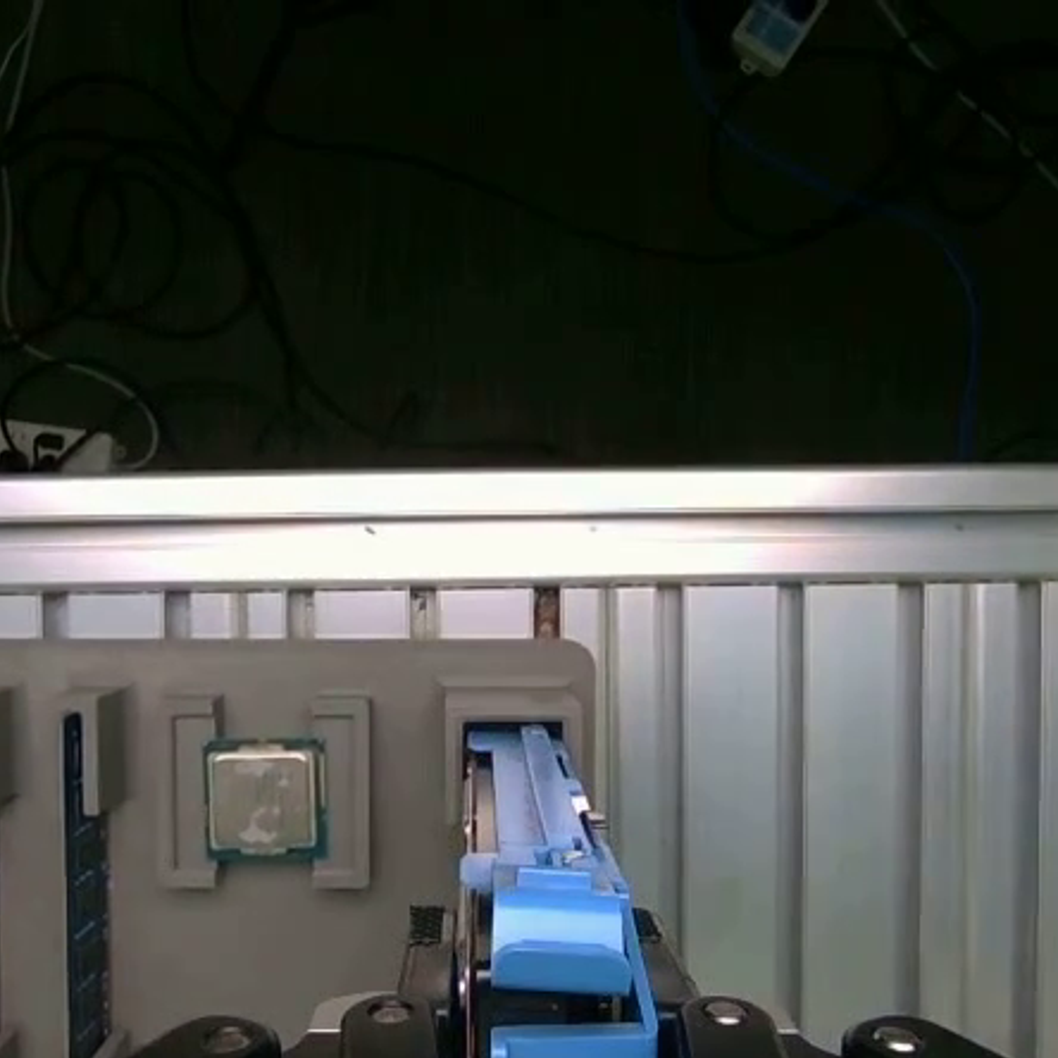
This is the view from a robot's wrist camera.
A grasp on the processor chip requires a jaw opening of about 1.3 in.
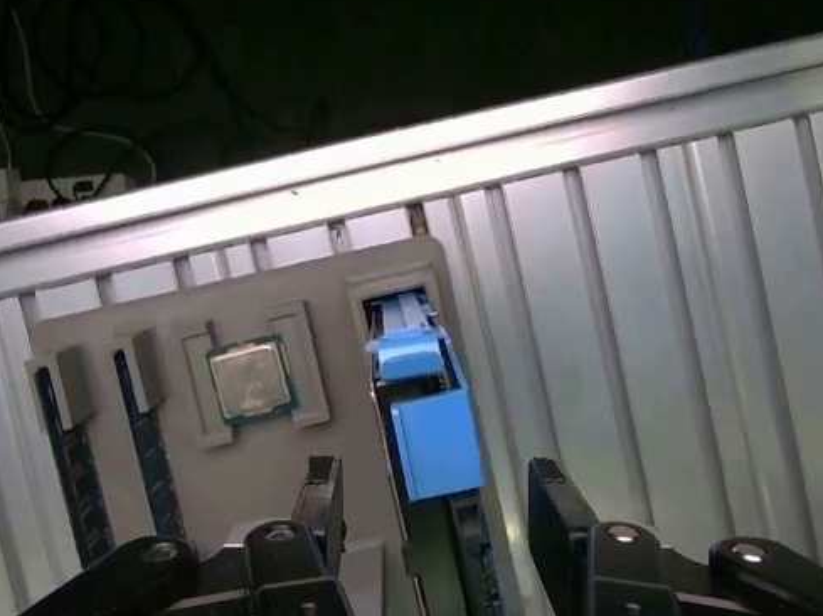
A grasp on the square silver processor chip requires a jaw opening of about 1.3 in.
